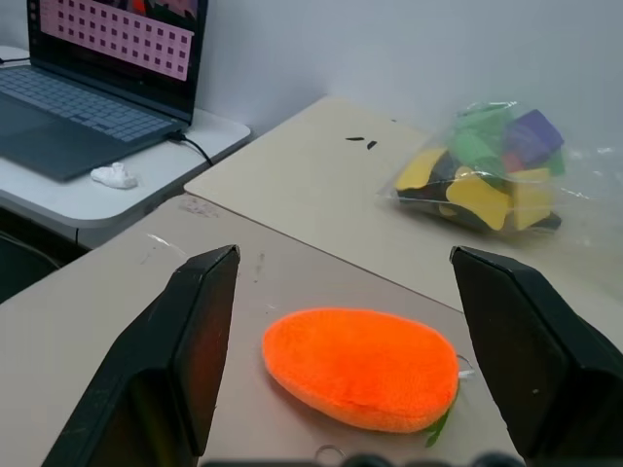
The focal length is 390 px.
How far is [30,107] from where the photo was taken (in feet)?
1.76

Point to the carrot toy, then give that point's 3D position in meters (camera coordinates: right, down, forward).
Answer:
(363,368), at (0.023, 0.061, 0.175)

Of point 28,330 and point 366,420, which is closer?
point 366,420

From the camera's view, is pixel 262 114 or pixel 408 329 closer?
pixel 408 329

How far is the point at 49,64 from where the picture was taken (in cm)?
64.3

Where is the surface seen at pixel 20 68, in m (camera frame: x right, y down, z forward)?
(-0.486, -0.278, 0.633)

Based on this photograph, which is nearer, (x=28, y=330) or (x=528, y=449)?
(x=528, y=449)

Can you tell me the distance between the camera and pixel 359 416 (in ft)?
0.54

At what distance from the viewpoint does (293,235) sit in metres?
0.31

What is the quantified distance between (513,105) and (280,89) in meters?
0.36

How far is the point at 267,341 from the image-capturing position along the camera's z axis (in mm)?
195

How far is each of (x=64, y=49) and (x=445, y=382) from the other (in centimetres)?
75.2

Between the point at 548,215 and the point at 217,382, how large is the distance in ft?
1.27

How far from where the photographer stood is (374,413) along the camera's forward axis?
0.16 metres

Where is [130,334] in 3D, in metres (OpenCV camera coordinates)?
(-0.031, 0.017, 0.066)

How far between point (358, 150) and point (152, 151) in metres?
0.28

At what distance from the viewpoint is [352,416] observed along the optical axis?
0.17 meters

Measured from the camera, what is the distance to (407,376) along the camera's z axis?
17.6cm
